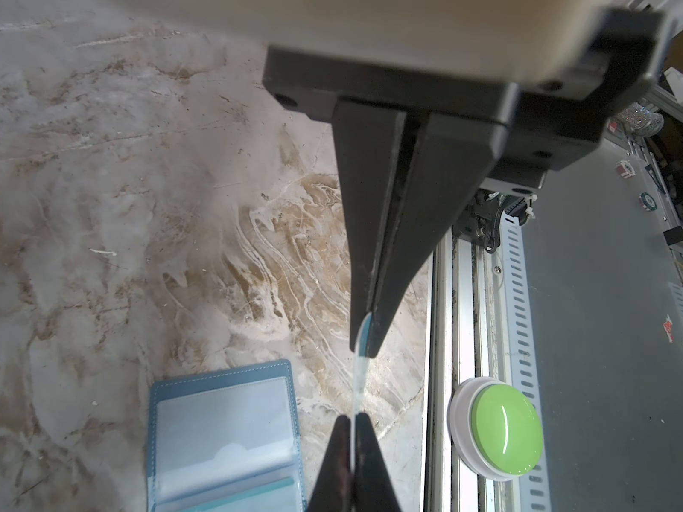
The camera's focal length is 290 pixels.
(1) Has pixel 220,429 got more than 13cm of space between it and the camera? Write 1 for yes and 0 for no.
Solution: 1
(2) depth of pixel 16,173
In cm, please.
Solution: 25.1cm
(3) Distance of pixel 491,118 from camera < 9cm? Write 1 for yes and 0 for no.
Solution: 1
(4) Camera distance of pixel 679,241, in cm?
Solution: 53.6cm
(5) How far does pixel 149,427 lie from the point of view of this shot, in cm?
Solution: 20.4cm
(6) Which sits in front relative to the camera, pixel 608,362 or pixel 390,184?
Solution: pixel 390,184
